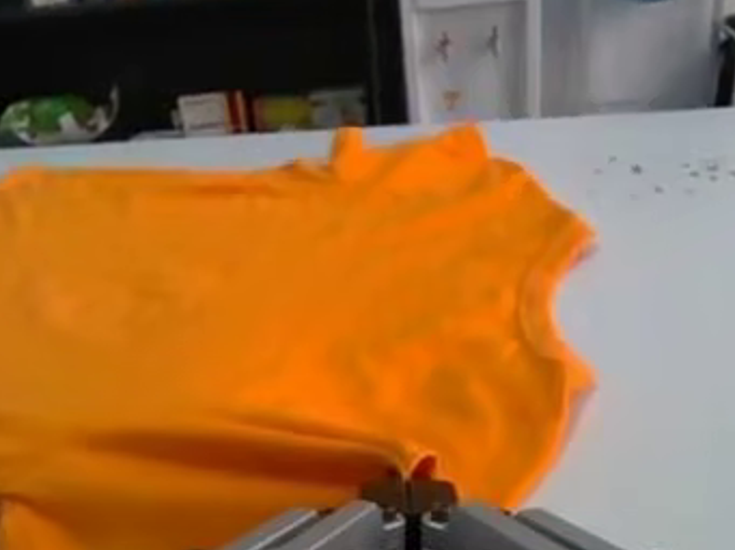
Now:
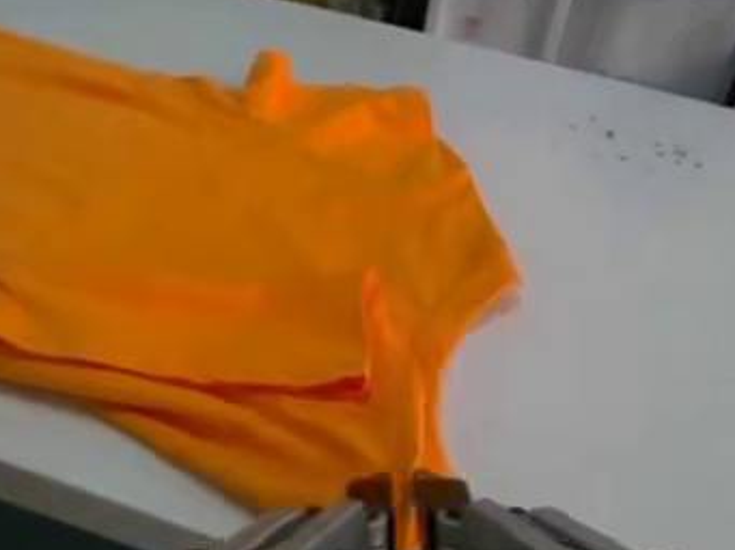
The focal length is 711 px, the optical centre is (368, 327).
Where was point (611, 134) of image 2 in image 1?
[637, 169]
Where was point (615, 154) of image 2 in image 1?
[647, 186]
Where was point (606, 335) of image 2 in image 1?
[714, 380]
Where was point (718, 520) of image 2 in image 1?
out of view
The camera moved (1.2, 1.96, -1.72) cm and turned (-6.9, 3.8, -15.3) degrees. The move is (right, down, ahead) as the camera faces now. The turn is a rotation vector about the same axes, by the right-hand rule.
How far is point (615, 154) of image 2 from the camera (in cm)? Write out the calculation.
Same point in image 1: (647, 186)
Lens distortion: small
With the camera's turn undone = (647, 186) rotated by (6.9, -3.8, 15.3) degrees = (639, 174)
Disparity in x = 639 - 615 = 24 px
Pixels from centre = 639 - 368 = 271 px
Depth = (focal length * move right - pixels from centre * move ahead) / disparity = (711 * 1.2 - 271 * (-1.72)) / 24 = (853.2 - (-466.12)) / 24 = 1319.32 / 24 = 55.0 cm
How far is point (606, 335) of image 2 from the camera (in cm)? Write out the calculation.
Same point in image 1: (714, 380)
Lens distortion: small
With the camera's turn undone = (714, 380) rotated by (6.9, -3.8, 15.3) degrees = (641, 375)
Disparity in y = 375 - 335 = 40 px
Pixels from centre = 375 - 327 = 48 px
Depth = (focal length * move down - pixels from centre * move ahead) / disparity = (711 * 1.96 - 48 * (-1.72)) / 40 = (1393.56 - (-82.56)) / 40 = 1476.12 / 40 = 36.9 cm
